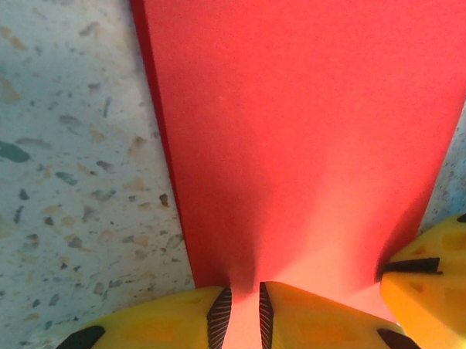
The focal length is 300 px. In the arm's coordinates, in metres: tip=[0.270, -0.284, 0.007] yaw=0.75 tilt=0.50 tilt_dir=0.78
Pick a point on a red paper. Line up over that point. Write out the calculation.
Red paper: pixel (312, 139)
Where the gripper would land: (237, 293)
Gap right in the image ≈ 0.023 m
Gap up in the image ≈ 0.047 m
Image right, in the arm's axes = (cos(yaw), sin(yaw)) = (cos(0.75), sin(0.75)) = (0.732, 0.682)
Image up, in the arm's axes = (-sin(yaw), cos(yaw)) = (-0.682, 0.732)
Move = gap right · image right + gap up · image up = 0.023 · (0.732, 0.682) + 0.047 · (-0.682, 0.732) = (-0.015, 0.050) m
Target = tip + move = (0.270, -0.284) + (-0.015, 0.050) = (0.255, -0.234) m
Length of the move = √((-0.015)² + 0.050²) = 0.052 m
Lined up before moving (within 0.02 m)? 0.052 ≥ 0.02, so no
